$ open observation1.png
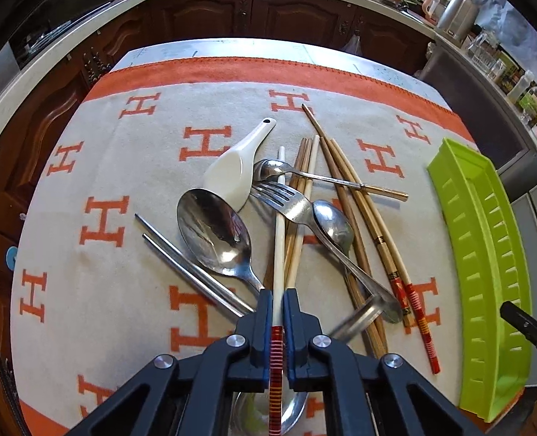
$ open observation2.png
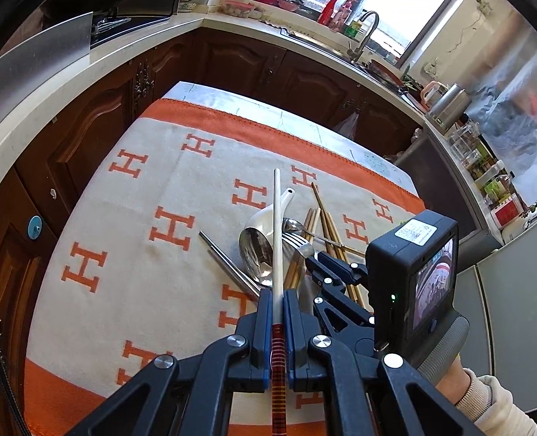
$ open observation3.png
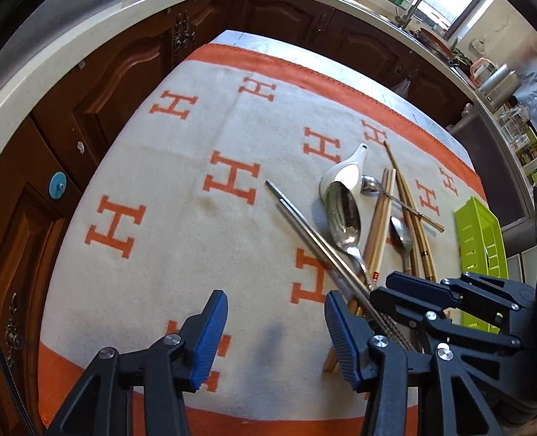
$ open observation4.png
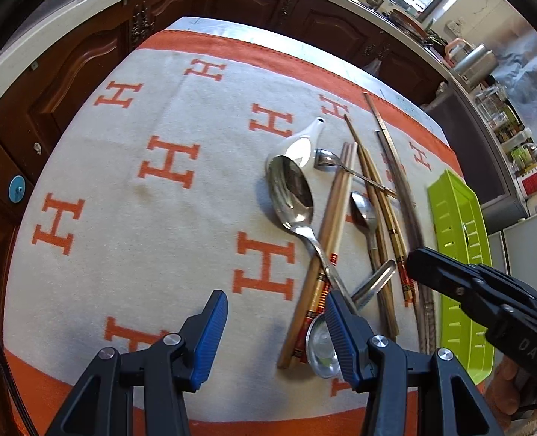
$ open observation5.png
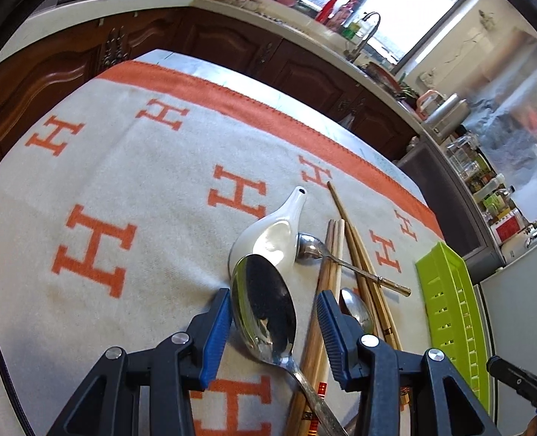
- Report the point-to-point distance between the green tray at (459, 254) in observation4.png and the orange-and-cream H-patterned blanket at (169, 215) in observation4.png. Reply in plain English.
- The estimated distance from the orange-and-cream H-patterned blanket at (169, 215) in observation4.png to the green tray at (459, 254) in observation4.png is 31.4 cm.
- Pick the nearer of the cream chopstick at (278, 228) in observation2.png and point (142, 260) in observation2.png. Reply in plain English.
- Comparing how far the cream chopstick at (278, 228) in observation2.png and point (142, 260) in observation2.png are from the camera, the nearer is the cream chopstick at (278, 228) in observation2.png.
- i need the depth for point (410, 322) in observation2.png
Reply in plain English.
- Measured from the camera, point (410, 322) in observation2.png is 11.1 cm away.
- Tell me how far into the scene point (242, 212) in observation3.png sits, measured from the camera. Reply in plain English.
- Along the camera's viewing axis, point (242, 212) in observation3.png is 19.0 cm out.
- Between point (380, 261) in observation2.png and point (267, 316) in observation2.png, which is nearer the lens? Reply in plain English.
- Out of point (267, 316) in observation2.png and point (380, 261) in observation2.png, closest to the camera is point (267, 316) in observation2.png.
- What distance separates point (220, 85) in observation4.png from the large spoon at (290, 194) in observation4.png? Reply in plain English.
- As the crow flies, point (220, 85) in observation4.png to the large spoon at (290, 194) in observation4.png is 16.1 cm.
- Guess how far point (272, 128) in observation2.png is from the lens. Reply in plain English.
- From where the picture was taken, point (272, 128) in observation2.png is about 42.1 cm away.
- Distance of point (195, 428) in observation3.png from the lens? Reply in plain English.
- From the lens, point (195, 428) in observation3.png is about 10.8 cm away.
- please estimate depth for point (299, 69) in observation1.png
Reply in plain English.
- The camera sees point (299, 69) in observation1.png at a depth of 27.8 cm.
